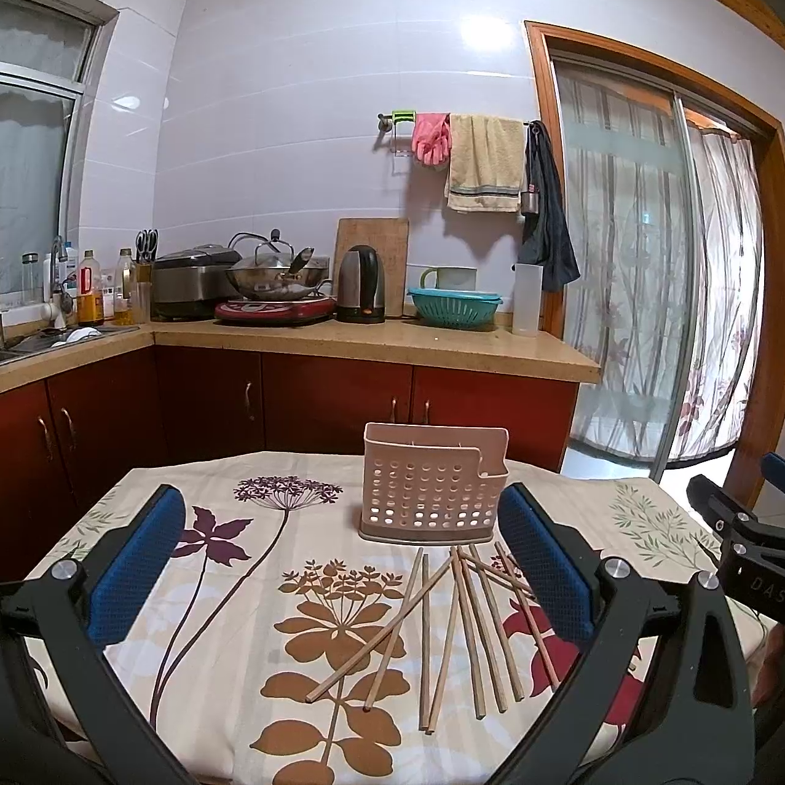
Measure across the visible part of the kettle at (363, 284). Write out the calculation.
Actual span ≈ 14.0 cm
Endpoints: (337, 284), (383, 284)
Apparent span = 383 - 337 = 46 px
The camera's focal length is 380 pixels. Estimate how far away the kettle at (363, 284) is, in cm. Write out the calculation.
Depth = focal length × actual span / apparent span = 380 × 14.0 / 46 = 115.7 cm
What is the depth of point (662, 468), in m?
1.233
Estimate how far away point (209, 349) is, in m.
0.940
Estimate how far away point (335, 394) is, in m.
0.869
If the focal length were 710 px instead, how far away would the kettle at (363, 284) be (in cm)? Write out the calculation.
Depth = focal length × actual span / apparent span = 710 × 14.0 / 46 = 216.1 cm
